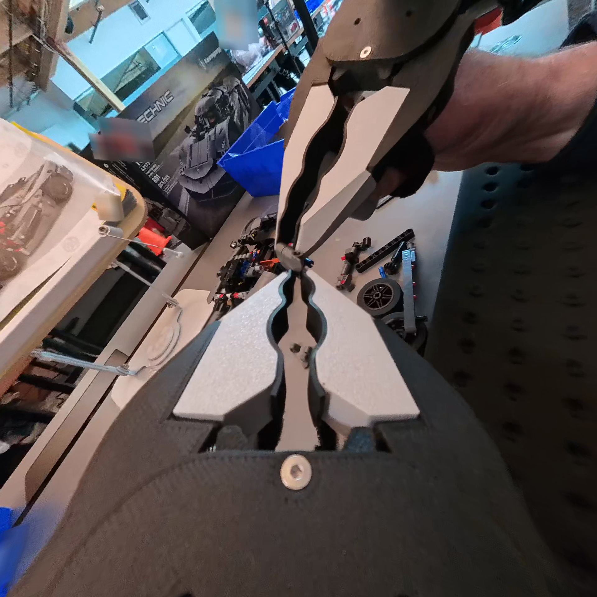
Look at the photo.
Measured from the camera, the point at (x=43, y=502) is 14.8 inches away.
The distance from the camera to the point at (x=16, y=46) minus the distance to the point at (x=107, y=252) comes out to 166.4 inches.
Of the point at (x=211, y=335) and the point at (x=291, y=431), the one farther from the camera is the point at (x=291, y=431).
The range from the camera to the point at (x=98, y=18) is 185.4 inches.
A straight line from the point at (x=48, y=15) to the point at (x=98, y=18) would be 31.0 inches long.
From the point at (x=43, y=502) to the point at (x=211, y=335) it is 21.4 inches.
The point at (x=48, y=15) has a depth from the camera of 168.5 inches.
